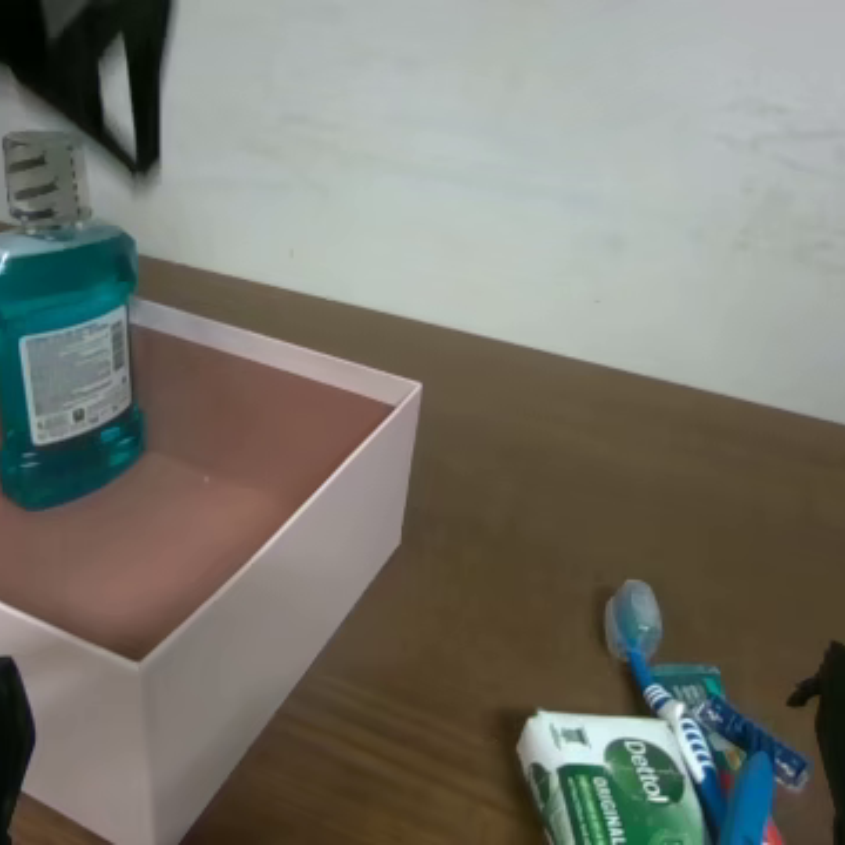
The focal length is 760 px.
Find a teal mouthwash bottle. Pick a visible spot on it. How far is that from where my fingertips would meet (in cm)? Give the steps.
Where the fingertips would meet: pixel (393, 699), depth: about 9.5 cm
Teal mouthwash bottle: pixel (55, 268), depth: about 32.4 cm
Forward = object depth - fingertip depth = 32.4 - 9.5 = 22.9 cm
Right of the fingertips: about -14.5 cm
Down from the fingertips: about -9.9 cm
Distance = sqrt(forward^2 + right^2 + down^2) = sqrt(22.9^2 + (-14.5)^2 + (-9.9)^2) = 28.9 cm
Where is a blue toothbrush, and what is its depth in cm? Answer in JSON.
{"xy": [632, 618], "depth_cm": 33.0}
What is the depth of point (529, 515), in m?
0.422
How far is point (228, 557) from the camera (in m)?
0.365
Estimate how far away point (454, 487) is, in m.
0.439
